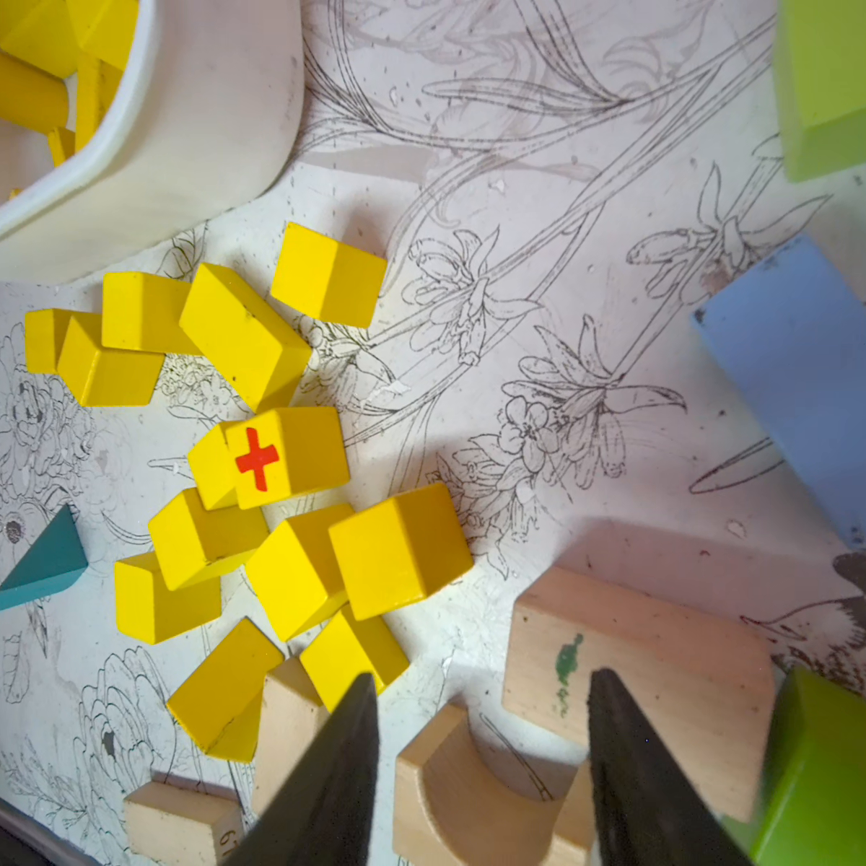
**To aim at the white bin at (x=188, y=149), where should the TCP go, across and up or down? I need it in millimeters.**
The end effector points straight at the white bin at (x=188, y=149) after shifting 99mm left and 92mm up.

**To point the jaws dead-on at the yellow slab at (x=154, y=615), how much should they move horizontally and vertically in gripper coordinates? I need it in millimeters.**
To line the gripper up with the yellow slab at (x=154, y=615) in its own frame, it should move 139mm left and 71mm down.

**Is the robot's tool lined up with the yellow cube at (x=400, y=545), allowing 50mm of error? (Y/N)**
Y.

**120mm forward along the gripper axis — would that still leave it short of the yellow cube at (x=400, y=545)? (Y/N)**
N.

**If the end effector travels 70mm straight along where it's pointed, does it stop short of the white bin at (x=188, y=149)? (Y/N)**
Y.

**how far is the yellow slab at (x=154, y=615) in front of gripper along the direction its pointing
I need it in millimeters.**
The remaining forward travel before the fingers are even with the yellow slab at (x=154, y=615) is 87mm.

